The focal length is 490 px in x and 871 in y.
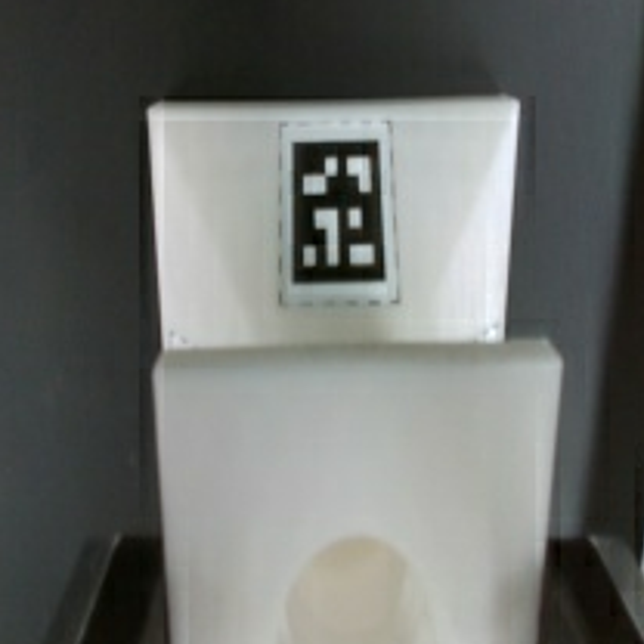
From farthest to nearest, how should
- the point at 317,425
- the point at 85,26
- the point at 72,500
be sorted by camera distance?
the point at 72,500 > the point at 85,26 > the point at 317,425

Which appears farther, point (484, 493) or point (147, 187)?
point (147, 187)

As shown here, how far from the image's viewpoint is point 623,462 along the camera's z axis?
0.144 metres

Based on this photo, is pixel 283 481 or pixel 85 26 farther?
pixel 85 26

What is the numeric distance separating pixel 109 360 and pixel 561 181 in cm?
12.3

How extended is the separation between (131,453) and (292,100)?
0.071m

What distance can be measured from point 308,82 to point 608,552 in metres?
0.087

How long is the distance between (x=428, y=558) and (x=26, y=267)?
0.108 meters

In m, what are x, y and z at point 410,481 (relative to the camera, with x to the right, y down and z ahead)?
(0.015, 0.016, 0.085)

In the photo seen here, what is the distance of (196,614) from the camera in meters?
0.089

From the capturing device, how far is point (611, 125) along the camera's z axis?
12.7 cm

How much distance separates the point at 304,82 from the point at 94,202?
5.7 centimetres

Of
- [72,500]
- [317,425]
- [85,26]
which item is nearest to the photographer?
[317,425]

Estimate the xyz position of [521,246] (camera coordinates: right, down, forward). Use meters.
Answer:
(0.053, -0.011, 0.131)

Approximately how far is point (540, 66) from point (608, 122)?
20mm

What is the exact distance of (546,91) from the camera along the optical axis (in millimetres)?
125

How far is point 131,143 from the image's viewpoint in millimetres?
123

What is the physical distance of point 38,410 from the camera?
13.4 cm

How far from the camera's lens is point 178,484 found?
0.084 metres

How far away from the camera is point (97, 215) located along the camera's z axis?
0.125 metres

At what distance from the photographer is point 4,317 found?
12.9 centimetres

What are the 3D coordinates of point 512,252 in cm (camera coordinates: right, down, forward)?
(5.1, -1.0, 13.1)

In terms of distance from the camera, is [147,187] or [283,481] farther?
[147,187]
